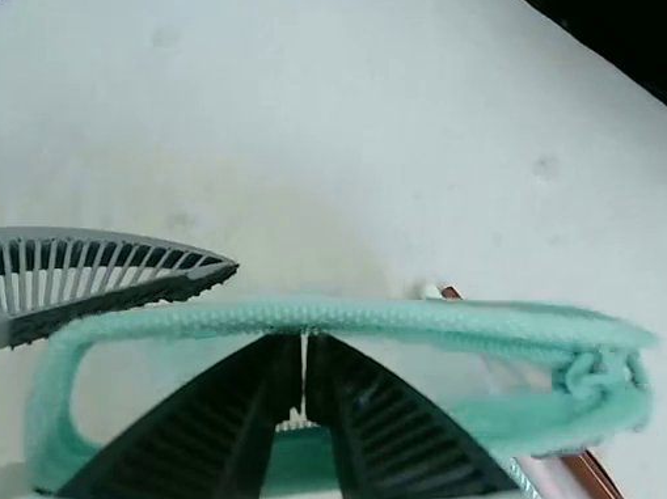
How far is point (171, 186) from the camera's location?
13.42 inches

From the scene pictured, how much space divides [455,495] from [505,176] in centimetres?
31.1

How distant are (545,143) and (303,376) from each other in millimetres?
304

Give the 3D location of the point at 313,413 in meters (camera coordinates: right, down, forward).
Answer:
(-0.004, 0.035, 0.126)

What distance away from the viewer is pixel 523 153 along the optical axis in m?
0.379

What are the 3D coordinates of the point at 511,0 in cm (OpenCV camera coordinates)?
(12.8, -17.8, 42.4)

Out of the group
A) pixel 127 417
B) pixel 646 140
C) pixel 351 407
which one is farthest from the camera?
pixel 646 140

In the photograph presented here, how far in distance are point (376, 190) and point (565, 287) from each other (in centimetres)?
12.5

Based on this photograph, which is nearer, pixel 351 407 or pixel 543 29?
pixel 351 407

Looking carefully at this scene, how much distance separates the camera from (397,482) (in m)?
0.089

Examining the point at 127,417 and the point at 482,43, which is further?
the point at 482,43

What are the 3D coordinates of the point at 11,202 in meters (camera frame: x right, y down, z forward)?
(-0.176, -0.026, 0.325)

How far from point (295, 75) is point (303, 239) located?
4.49 inches

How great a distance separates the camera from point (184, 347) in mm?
300

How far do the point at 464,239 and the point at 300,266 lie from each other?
10.0 cm

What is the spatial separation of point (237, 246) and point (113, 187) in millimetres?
79

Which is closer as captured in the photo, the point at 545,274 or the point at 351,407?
the point at 351,407

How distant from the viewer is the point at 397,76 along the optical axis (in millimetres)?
389

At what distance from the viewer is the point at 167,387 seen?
0.299 m

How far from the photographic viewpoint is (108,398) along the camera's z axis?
0.294m

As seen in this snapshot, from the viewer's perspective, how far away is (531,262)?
352 millimetres

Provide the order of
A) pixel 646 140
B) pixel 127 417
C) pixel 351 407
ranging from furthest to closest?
pixel 646 140 > pixel 127 417 > pixel 351 407

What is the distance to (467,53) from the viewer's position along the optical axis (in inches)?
15.86
